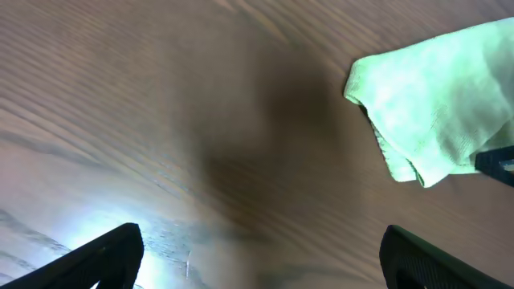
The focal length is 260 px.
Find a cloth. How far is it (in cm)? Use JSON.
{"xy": [442, 95], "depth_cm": 28.6}
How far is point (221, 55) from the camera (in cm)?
24.5
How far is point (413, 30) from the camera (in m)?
0.309
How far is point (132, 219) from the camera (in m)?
0.208
